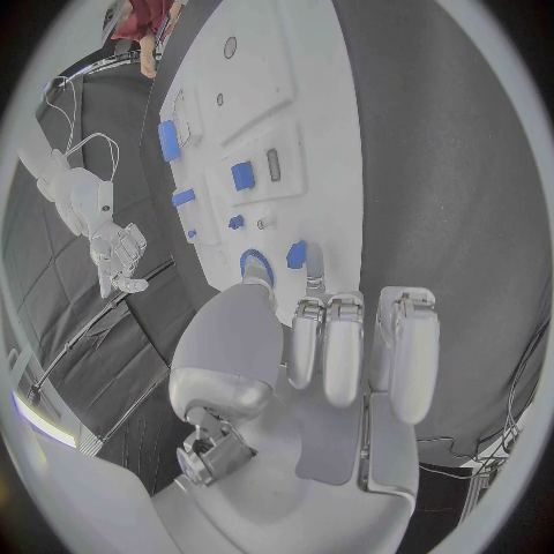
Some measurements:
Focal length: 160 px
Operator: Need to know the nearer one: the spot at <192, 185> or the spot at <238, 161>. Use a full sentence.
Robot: Between the spot at <192, 185> and the spot at <238, 161>, the one closer to the camera is the spot at <238, 161>.
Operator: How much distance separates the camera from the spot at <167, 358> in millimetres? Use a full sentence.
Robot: The camera depth at the spot at <167, 358> is 1005 mm.
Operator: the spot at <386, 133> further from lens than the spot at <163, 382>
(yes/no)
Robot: no
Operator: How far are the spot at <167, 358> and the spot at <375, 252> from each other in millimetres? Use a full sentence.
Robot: The Euclidean distance from the spot at <167, 358> to the spot at <375, 252> measures 1444 mm.
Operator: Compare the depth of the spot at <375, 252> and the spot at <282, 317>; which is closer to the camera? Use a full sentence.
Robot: Depth-wise, of the spot at <375, 252> and the spot at <282, 317>, the nearer is the spot at <375, 252>.
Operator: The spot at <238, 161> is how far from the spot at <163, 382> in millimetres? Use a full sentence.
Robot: From the spot at <163, 382> to the spot at <238, 161> it is 1268 mm.
